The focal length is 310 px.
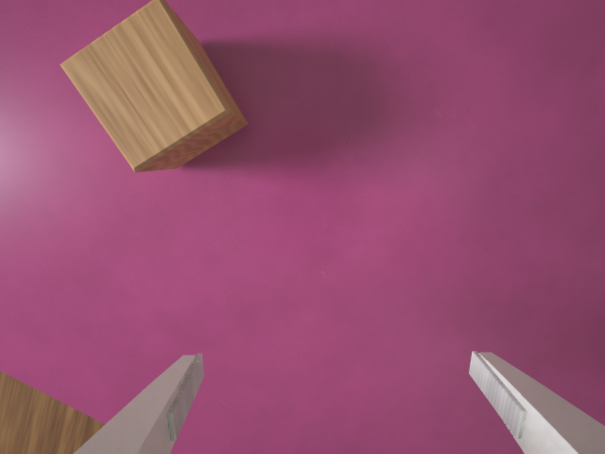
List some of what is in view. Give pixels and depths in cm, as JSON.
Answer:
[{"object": "block", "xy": [154, 90], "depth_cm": 10.2}]

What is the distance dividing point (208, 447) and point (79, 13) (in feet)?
0.766

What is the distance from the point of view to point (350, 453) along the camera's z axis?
0.610 ft

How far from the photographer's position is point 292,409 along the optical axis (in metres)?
0.178

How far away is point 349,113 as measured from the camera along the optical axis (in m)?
0.143

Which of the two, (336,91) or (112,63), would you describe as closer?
(112,63)

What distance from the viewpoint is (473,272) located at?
0.162 meters

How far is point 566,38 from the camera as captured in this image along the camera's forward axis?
0.138m

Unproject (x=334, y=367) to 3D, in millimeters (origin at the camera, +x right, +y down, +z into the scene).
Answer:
(18, 79, 173)

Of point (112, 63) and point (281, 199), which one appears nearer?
point (112, 63)

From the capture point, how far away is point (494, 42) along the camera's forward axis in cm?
13.7

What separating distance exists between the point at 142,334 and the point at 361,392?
0.127 metres

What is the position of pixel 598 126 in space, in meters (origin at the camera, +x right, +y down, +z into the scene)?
(0.142, -0.048, 0.146)

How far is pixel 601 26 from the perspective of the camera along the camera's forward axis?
0.137m

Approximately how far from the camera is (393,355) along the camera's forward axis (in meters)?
0.172

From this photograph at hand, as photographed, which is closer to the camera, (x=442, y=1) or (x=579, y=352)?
(x=442, y=1)

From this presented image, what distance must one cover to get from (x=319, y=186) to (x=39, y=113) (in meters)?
0.134

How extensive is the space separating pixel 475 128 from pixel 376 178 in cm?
5.2
